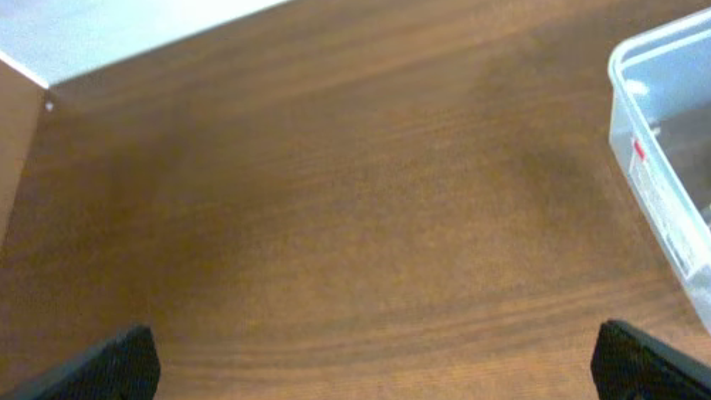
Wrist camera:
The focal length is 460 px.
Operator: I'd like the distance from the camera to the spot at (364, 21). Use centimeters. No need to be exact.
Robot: Roughly 49 centimeters.
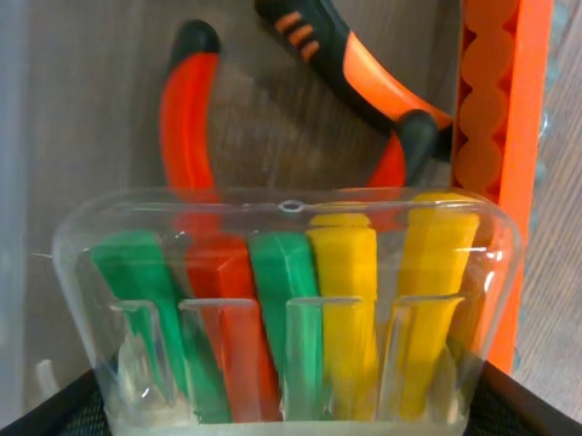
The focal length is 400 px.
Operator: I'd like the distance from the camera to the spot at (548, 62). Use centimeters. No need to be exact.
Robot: Roughly 12 centimeters.
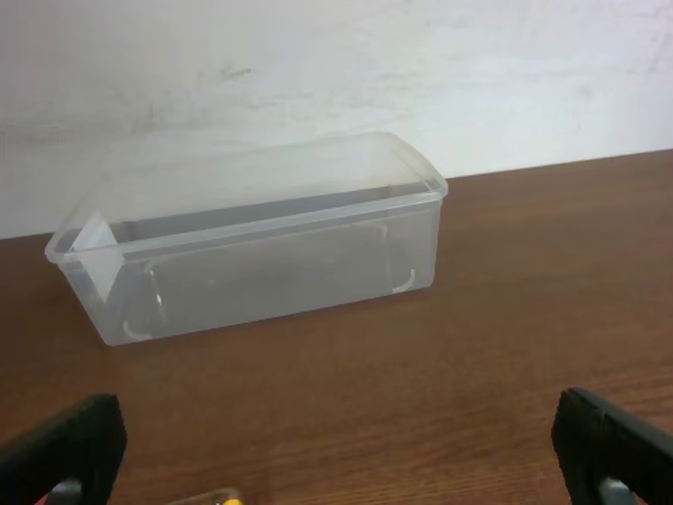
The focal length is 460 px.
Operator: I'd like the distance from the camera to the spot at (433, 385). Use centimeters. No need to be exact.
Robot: Roughly 32 centimeters.
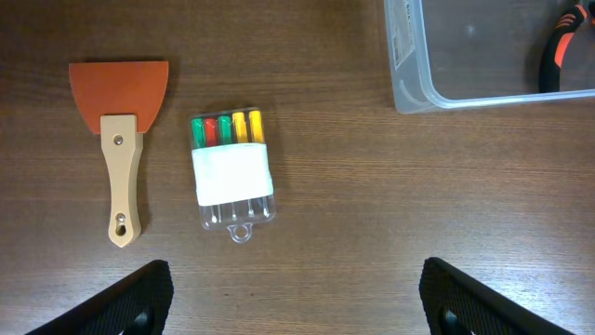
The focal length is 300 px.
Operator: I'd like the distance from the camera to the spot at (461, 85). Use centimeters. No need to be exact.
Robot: Roughly 31 centimeters.
